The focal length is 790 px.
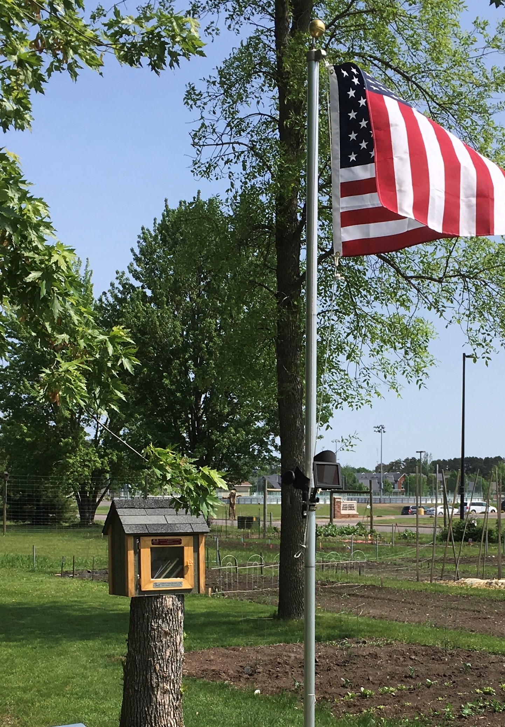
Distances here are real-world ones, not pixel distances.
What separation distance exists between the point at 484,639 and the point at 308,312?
308 inches

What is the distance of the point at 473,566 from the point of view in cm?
2255

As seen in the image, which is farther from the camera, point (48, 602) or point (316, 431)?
point (48, 602)

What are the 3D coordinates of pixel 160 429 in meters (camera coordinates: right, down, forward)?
(-4.04, 2.90, 34.72)

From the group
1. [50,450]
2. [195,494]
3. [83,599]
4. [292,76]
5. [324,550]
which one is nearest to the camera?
[195,494]

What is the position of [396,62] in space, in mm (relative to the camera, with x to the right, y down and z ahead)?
(2506, -5254, 13828)

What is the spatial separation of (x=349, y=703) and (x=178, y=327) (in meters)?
26.4

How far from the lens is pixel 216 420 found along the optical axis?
35188 millimetres

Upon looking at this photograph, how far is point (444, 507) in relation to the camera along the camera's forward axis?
2006cm

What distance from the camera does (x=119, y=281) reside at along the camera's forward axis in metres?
36.5

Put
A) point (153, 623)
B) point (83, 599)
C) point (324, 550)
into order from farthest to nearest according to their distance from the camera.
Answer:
point (324, 550) > point (83, 599) > point (153, 623)

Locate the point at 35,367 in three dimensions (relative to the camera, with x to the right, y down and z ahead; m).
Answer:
(-10.12, 0.20, 37.00)

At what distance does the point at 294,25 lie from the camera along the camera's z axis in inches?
551

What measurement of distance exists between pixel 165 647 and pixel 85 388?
239 centimetres

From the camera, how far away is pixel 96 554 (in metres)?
24.9

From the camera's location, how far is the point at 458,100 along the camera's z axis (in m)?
13.6

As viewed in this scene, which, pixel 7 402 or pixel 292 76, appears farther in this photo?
pixel 7 402

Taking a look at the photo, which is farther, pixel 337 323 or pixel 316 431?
pixel 337 323

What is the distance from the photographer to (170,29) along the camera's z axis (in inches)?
267

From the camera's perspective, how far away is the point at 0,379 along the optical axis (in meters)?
38.1

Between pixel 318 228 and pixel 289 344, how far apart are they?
2261 millimetres

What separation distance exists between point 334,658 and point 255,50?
33.6 feet

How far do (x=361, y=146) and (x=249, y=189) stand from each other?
24.6 feet
